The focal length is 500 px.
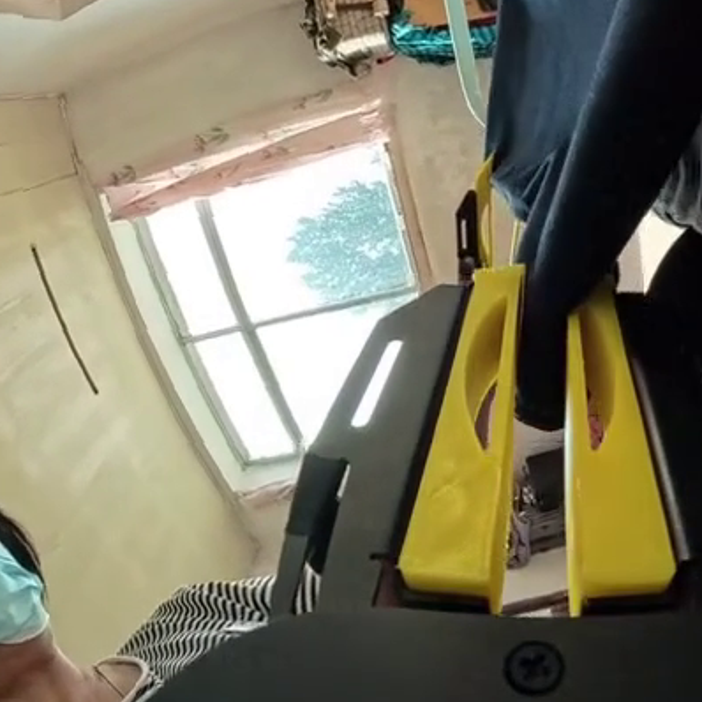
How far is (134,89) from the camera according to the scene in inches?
137.64

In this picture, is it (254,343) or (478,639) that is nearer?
(478,639)

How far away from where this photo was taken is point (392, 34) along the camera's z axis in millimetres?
2377

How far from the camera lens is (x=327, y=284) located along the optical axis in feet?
13.77

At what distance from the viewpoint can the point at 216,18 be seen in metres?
2.95

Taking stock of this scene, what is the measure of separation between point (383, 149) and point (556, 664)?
374.4 centimetres

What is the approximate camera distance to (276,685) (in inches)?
2.08

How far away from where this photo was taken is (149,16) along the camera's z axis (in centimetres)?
265.7

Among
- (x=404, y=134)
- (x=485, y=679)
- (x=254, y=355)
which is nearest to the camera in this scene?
(x=485, y=679)

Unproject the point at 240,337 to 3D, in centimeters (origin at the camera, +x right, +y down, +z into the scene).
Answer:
(-99.7, -10.4, 457.4)

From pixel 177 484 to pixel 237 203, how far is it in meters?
2.47

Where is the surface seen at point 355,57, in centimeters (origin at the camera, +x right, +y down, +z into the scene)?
(-7.6, -168.0, 263.5)

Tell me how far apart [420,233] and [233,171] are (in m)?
1.51

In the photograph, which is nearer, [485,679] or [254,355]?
[485,679]

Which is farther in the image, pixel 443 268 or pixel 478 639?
pixel 443 268

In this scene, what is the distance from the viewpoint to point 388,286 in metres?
4.12

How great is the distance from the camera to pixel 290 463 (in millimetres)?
5056

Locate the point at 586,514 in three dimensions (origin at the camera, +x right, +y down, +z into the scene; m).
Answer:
(0.032, 0.025, 0.064)

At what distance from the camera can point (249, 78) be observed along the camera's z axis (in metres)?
3.30

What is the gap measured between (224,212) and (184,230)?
1.476 ft

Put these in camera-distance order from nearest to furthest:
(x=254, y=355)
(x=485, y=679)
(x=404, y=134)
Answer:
(x=485, y=679), (x=404, y=134), (x=254, y=355)

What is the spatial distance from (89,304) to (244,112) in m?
1.96

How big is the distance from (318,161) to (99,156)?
6.216ft
